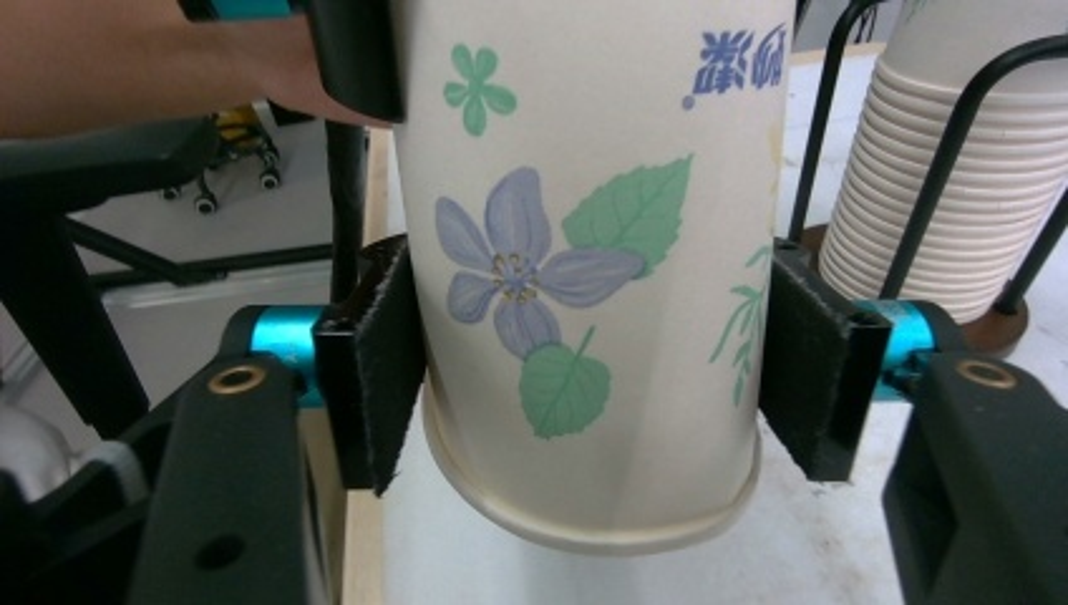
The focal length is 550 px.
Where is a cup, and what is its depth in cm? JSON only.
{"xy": [590, 132], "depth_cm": 6.7}
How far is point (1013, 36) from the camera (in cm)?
16.8
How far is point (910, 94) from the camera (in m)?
0.193
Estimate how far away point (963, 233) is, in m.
0.205
